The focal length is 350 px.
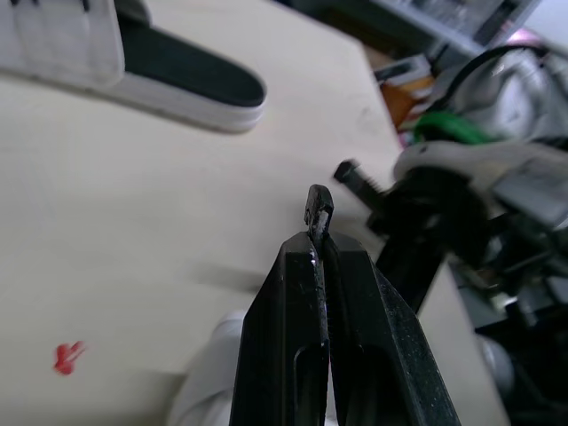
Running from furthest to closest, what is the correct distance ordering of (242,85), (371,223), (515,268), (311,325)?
(242,85) > (371,223) > (515,268) > (311,325)

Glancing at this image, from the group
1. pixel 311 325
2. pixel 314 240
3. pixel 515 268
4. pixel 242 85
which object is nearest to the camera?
pixel 311 325

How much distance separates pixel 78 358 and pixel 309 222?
11.4 centimetres

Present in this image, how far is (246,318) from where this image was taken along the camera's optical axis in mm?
69

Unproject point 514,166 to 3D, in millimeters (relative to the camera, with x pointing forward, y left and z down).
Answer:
(145, -97, -20)

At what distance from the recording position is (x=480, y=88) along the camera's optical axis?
0.179 m

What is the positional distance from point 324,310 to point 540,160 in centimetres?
12.6

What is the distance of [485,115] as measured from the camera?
17.6 centimetres

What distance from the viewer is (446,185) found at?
170mm

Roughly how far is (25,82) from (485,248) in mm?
287

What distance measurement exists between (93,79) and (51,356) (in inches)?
7.02

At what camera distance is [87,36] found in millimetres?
217

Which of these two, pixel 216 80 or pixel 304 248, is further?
pixel 216 80

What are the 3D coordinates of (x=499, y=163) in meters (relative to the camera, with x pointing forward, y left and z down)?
(0.151, -0.094, -0.022)

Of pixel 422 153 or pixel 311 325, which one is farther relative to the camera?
pixel 422 153

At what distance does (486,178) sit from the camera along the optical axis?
0.154 meters

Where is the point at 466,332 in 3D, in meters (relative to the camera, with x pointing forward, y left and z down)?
(0.253, -0.133, 0.086)

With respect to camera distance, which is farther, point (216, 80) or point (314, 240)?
point (216, 80)

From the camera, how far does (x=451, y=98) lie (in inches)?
7.41

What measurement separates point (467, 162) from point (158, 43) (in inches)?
9.54

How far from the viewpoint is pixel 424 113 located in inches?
7.64

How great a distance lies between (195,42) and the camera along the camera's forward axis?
1.123 ft

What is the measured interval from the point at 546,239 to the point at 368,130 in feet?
0.906
